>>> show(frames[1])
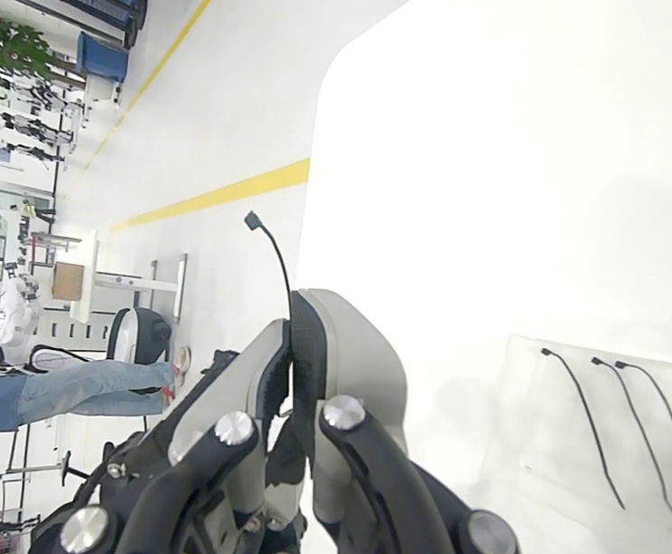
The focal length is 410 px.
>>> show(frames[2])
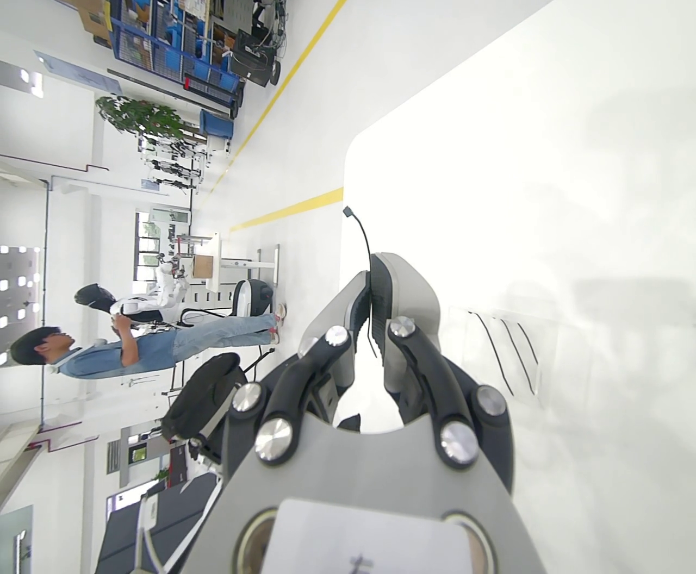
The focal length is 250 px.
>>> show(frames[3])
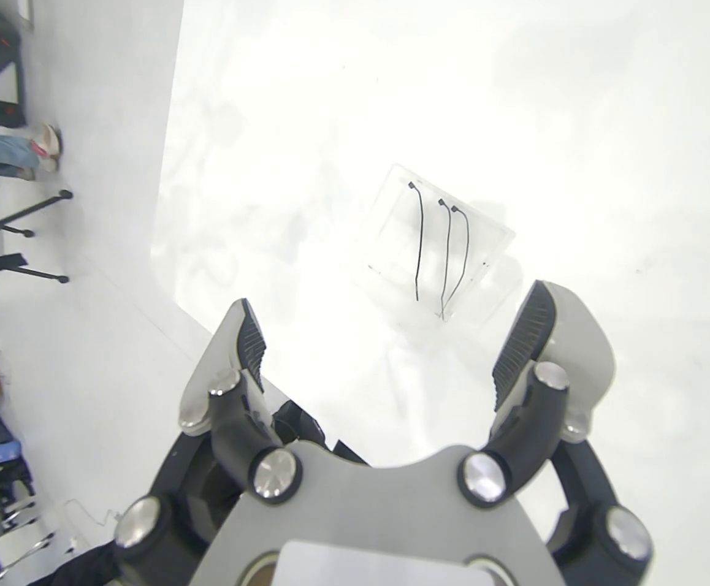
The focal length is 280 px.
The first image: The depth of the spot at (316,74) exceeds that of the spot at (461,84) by one thousand four hundred fifty-four millimetres.
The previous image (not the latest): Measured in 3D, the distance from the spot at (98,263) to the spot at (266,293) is four thousand five hundred one millimetres.
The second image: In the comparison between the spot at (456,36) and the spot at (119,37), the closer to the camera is the spot at (456,36).
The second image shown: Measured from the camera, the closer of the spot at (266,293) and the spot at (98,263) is the spot at (266,293).
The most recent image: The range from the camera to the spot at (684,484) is one hundred sixty-three millimetres.
